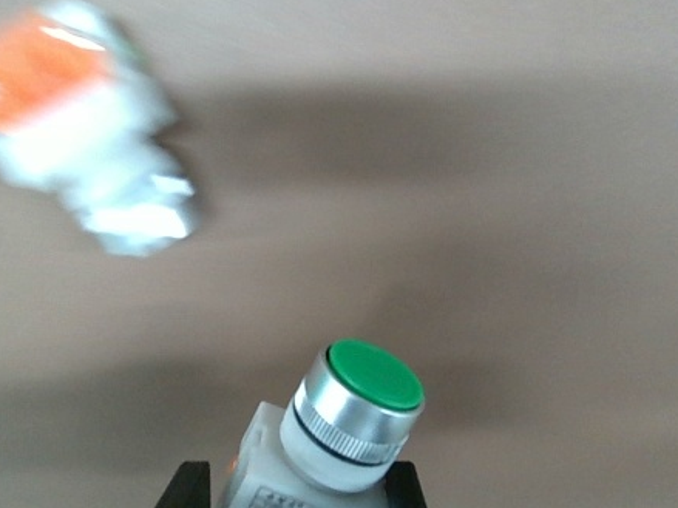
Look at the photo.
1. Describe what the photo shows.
A push button with a green cap, a silver ring and a white body is at the bottom, between two black gripper fingers. A blurry, shiny object in orange and silvery white is at the upper left. Soft shadows fall across the plain background.
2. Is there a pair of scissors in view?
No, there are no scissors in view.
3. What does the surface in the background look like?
It is a plain, smooth-looking surface in a brownish-grey colour.
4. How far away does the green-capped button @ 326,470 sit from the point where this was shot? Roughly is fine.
approximately 14 centimeters
